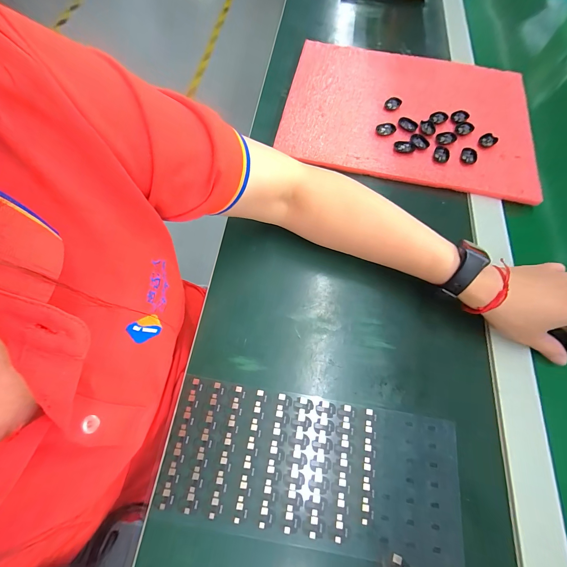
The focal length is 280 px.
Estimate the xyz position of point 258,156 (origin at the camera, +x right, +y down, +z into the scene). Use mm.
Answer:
(-21, -110, 245)

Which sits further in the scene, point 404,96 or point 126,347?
point 404,96

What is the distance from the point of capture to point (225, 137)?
0.209 meters

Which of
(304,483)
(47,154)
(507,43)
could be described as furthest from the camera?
(507,43)

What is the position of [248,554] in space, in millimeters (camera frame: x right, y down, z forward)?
(-27, 213, 223)

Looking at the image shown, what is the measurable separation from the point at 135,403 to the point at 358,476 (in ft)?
0.652

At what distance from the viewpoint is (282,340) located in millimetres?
290

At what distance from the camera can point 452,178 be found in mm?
368

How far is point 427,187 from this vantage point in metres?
0.375

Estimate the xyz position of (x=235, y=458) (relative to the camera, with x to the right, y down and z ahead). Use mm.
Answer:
(-42, 153, 247)

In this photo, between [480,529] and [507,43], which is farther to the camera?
[507,43]

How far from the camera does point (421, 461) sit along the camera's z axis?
0.250 metres

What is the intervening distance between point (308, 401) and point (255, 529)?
0.349ft

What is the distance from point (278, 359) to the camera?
0.282m

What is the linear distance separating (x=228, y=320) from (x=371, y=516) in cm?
21.1

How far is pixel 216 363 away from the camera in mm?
278

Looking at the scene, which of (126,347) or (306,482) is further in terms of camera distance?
(306,482)

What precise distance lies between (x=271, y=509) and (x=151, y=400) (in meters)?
0.135

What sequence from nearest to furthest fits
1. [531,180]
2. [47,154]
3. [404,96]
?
[47,154], [531,180], [404,96]

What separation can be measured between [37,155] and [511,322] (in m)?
0.372

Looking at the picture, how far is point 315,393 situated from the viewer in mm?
270

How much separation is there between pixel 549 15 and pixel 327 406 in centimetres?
119.3

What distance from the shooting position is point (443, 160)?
0.375 m
